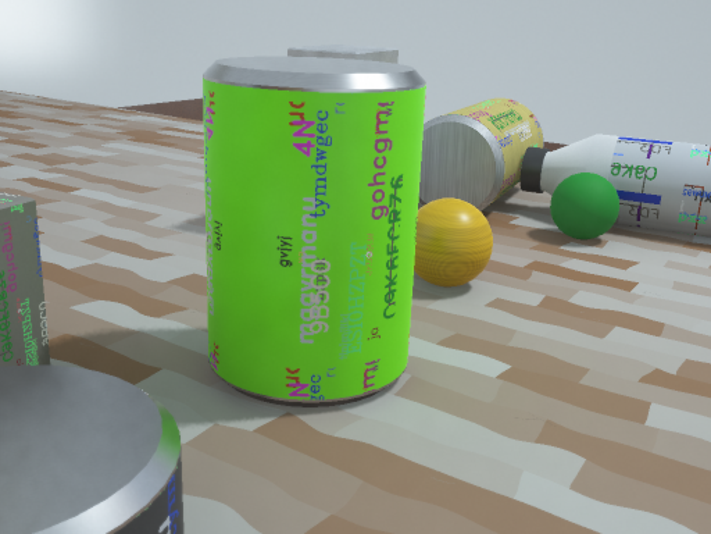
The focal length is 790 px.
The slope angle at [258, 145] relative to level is 90°.
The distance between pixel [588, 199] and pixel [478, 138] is 0.078 meters.
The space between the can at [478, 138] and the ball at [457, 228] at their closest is 0.099 meters.
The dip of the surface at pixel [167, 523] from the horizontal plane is 90°.
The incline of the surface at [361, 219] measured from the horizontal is 90°.
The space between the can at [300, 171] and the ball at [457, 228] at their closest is 0.056 meters.
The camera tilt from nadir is 71°.
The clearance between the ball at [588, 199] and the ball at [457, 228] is 0.089 meters.
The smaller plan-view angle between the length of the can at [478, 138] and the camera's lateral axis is 65°.
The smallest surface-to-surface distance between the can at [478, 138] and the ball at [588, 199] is 0.032 meters.
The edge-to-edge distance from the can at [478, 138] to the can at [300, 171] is 0.195 meters.
